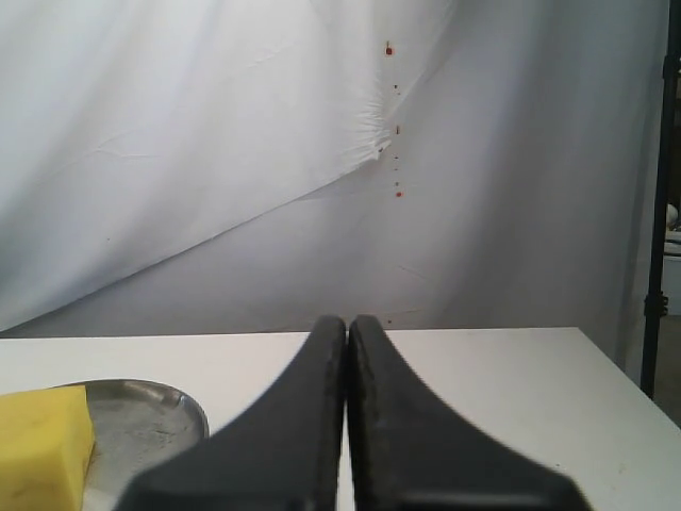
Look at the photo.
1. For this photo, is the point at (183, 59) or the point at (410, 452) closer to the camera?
the point at (410, 452)
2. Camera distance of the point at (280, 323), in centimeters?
100.0 centimeters
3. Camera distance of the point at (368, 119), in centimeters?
89.9 centimeters
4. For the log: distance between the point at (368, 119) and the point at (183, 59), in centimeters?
32.2 centimeters
